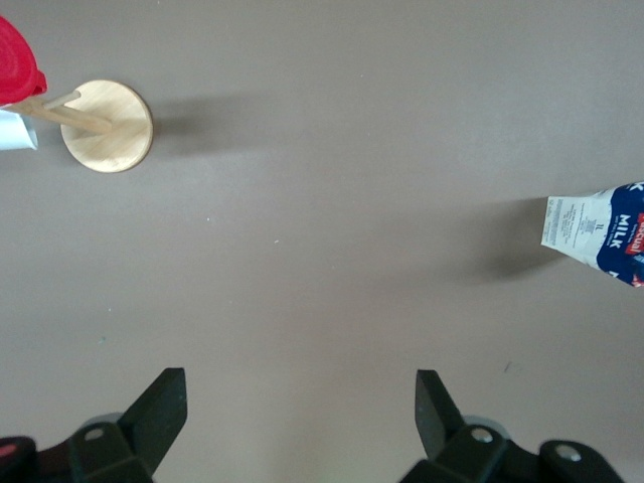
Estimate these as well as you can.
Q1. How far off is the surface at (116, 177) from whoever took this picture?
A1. 558 millimeters.

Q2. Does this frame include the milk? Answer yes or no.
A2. Yes.

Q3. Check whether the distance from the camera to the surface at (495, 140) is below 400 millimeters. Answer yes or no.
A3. No.

